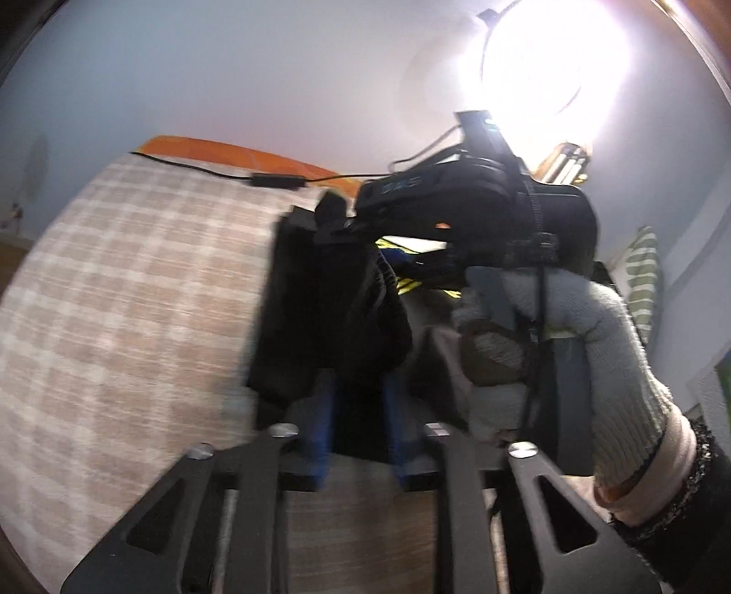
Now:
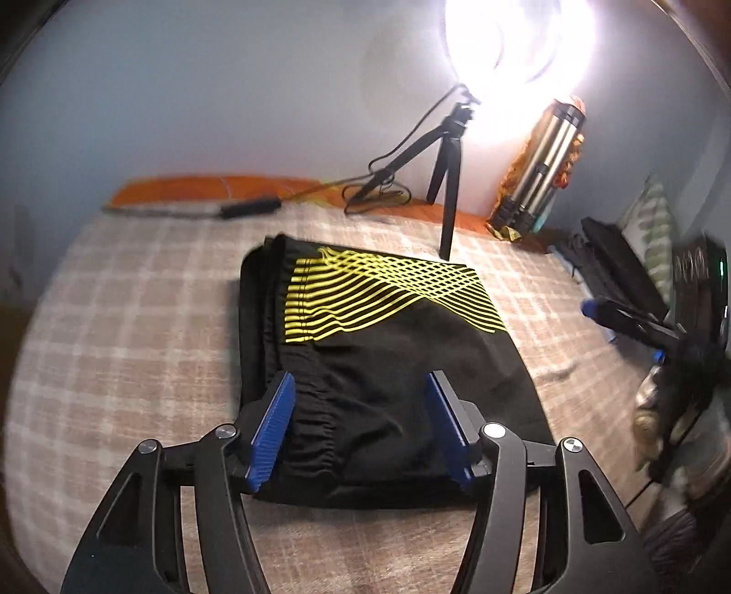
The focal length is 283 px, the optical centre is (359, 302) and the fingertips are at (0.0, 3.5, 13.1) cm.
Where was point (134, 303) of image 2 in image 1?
[156, 236]
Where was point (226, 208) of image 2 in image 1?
[257, 175]
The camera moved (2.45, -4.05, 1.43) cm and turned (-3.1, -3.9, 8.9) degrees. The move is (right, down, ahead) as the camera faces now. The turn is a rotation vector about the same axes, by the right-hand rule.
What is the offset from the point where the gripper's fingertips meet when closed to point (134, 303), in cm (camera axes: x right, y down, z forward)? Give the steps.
Same point in image 1: (156, 236)
Lens distortion: too large to triangulate
Depth ≈ 18.4 cm
Right of the camera ≈ -19.2 cm
Down from the camera ≈ 0.0 cm
From the fingertips = (right, down, depth) - fingertips = (-19.2, 0.0, 18.4) - (0.0, 3.5, 13.1) = (-19.2, -3.5, 5.3) cm
Is that point where the fingertips would close? no
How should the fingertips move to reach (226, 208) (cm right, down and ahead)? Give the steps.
Same point in image 1: (257, 175)
Lens distortion: too large to triangulate
Depth ≈ 27.7 cm
Right of the camera ≈ -14.8 cm
Down from the camera ≈ -10.5 cm
From the fingertips = (right, down, depth) - fingertips = (-14.8, -10.5, 27.7) - (0.0, 3.5, 13.1) = (-14.8, -14.0, 14.6) cm
Is that point where the fingertips would close? no
